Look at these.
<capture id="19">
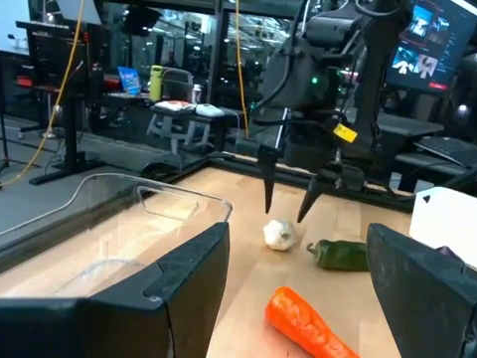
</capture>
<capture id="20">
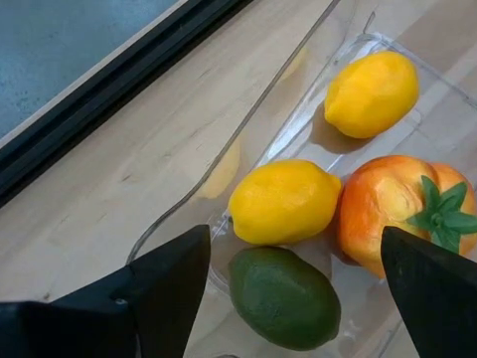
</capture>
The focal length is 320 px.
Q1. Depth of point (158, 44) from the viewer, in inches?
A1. About 9.5 in.

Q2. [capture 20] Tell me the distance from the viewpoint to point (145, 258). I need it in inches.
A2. About 3.2 in.

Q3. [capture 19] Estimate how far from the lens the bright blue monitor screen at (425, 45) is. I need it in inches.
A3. About 47.2 in.

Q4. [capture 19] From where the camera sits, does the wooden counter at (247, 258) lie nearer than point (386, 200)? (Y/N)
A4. Y.

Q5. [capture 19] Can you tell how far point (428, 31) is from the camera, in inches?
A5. About 46.5 in.

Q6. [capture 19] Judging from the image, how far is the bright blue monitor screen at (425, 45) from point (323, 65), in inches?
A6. About 43.8 in.

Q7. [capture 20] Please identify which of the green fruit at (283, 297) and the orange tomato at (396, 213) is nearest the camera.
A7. The orange tomato.

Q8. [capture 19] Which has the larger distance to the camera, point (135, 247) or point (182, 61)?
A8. Point (182, 61).

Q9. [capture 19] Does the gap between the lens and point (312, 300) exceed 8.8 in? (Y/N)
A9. Y.

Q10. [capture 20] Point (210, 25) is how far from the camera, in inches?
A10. About 10.0 in.

